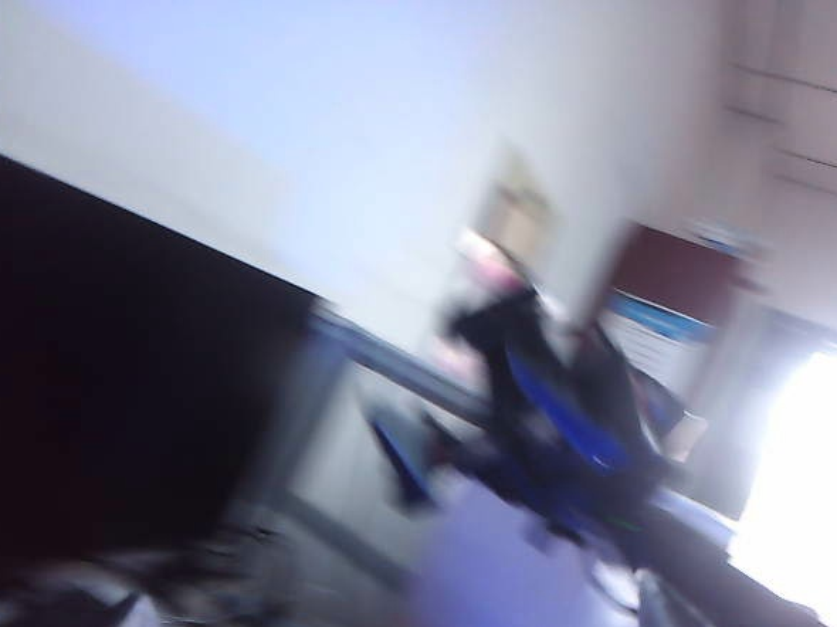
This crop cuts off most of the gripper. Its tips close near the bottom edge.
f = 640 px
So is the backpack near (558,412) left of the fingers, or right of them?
right

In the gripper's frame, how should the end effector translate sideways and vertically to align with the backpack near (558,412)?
right by 58 millimeters, then down by 105 millimeters

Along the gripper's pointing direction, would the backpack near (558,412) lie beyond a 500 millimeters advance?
no

